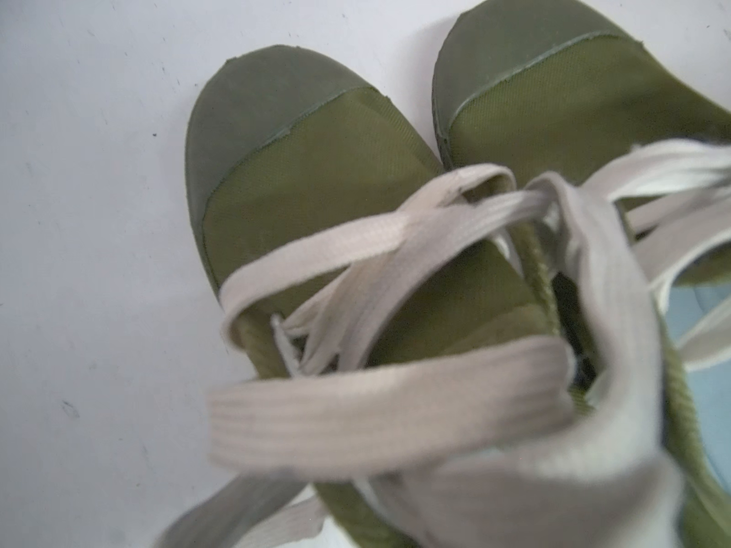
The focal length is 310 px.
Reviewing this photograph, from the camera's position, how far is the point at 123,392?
0.475 feet

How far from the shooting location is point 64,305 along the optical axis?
0.155m

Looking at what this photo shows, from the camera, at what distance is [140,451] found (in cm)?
13.9

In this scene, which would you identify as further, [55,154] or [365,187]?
[55,154]

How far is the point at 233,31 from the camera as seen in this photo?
0.179 m

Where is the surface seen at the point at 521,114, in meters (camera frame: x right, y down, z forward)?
(0.057, -0.054, 0.107)

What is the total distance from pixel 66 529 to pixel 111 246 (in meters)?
0.109

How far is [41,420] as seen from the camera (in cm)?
14.5

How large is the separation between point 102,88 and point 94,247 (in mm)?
78

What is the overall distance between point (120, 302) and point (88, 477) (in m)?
0.068

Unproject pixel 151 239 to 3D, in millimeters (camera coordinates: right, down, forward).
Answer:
(-98, -14, 158)

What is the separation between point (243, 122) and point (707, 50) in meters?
0.261

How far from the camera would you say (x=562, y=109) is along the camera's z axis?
103 millimetres

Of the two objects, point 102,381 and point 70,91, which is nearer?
point 102,381

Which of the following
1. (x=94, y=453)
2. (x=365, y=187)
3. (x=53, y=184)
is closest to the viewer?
(x=365, y=187)

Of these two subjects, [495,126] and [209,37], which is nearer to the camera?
[495,126]

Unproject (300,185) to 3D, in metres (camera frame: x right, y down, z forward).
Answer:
(-0.020, -0.026, 0.102)

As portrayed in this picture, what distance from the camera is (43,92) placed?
0.179 m

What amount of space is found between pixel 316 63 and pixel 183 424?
0.496ft

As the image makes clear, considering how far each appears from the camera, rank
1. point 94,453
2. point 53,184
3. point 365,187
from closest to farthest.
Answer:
point 365,187 < point 94,453 < point 53,184

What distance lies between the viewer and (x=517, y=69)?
0.113m

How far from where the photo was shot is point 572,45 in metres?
0.112

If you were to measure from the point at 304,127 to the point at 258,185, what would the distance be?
25 millimetres
